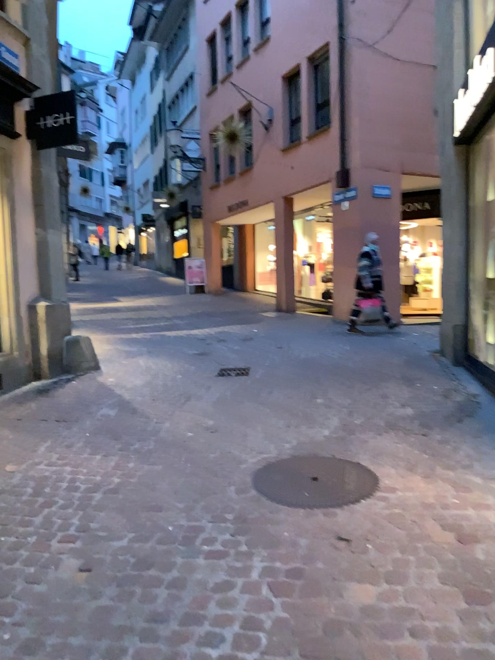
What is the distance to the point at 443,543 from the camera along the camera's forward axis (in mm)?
2330

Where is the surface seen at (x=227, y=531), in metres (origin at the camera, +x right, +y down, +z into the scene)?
(-0.09, 0.98, 2.57)

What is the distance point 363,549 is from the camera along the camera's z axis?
2.34m

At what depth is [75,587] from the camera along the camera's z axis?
2.19 meters

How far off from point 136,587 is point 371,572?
0.92 m

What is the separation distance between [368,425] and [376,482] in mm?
987

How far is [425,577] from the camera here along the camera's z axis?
2104 millimetres

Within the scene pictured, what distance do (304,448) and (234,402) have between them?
1154mm

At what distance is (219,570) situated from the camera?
226cm

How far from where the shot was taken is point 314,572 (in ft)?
7.20

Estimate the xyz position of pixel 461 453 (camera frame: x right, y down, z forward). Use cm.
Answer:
(131, 80, 334)

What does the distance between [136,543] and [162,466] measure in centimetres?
90

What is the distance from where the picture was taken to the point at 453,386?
16.2 feet

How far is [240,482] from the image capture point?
123 inches

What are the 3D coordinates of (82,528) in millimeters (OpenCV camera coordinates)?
(-794, 996, 2660)

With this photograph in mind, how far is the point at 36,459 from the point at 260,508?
1.66 meters

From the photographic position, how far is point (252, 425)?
4.09 metres
